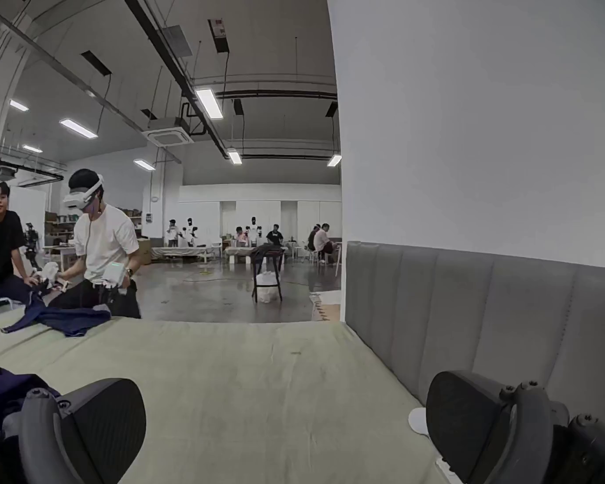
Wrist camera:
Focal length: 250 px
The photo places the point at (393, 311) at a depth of 2.2 feet.
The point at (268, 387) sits 2.0 feet from the camera.
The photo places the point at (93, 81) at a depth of 14.1 feet.
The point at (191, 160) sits 26.5 feet from the camera.
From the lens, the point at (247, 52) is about 15.9 feet away.
